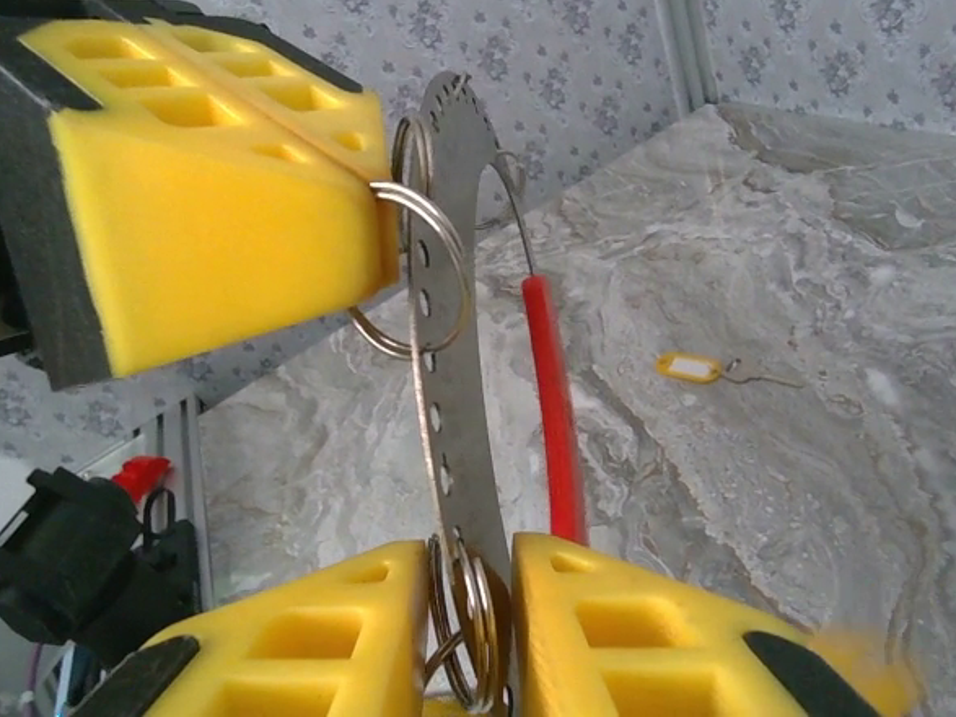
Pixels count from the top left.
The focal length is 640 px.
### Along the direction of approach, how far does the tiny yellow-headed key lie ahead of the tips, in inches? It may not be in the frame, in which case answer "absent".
13.2 in.

